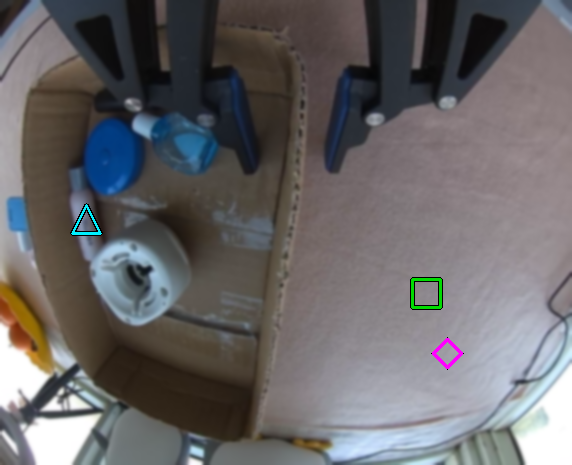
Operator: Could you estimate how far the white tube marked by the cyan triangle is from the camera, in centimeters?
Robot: 13.7
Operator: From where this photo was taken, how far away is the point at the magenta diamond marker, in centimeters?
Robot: 17.3
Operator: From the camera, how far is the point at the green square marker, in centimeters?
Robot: 15.4
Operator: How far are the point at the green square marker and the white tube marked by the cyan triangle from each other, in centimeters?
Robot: 25.3
